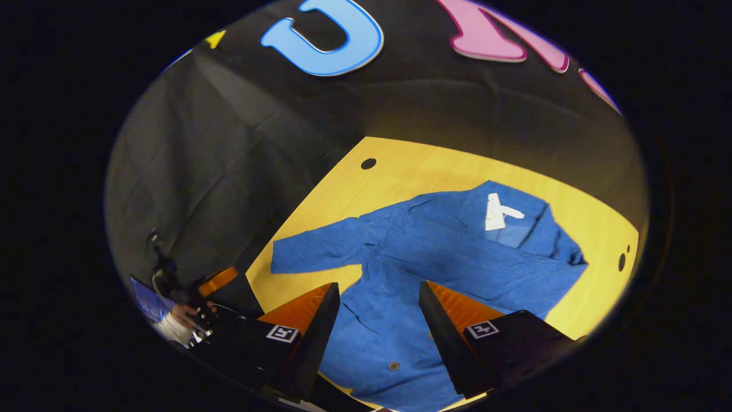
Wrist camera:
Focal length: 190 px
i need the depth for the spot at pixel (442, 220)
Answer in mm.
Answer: approx. 348 millimeters
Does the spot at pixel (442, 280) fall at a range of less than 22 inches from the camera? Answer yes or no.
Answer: yes
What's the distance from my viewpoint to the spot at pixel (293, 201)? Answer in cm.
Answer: approx. 99.0 centimeters
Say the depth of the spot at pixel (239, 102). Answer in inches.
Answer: approx. 18.0 inches
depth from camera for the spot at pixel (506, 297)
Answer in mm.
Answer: approx. 202 millimeters
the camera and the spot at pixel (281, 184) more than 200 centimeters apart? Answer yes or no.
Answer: no
